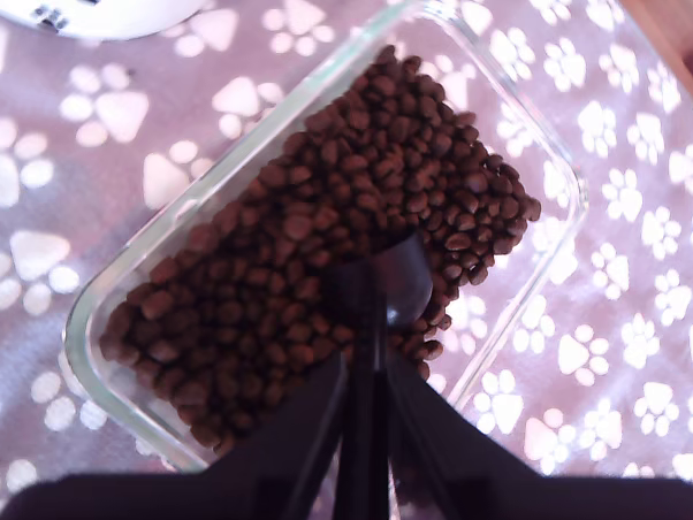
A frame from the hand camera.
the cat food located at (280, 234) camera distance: 7.5 inches.
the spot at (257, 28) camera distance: 9.3 inches.
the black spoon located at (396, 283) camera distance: 7.2 inches.
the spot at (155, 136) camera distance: 8.5 inches.
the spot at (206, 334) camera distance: 7.1 inches.
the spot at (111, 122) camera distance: 8.2 inches.
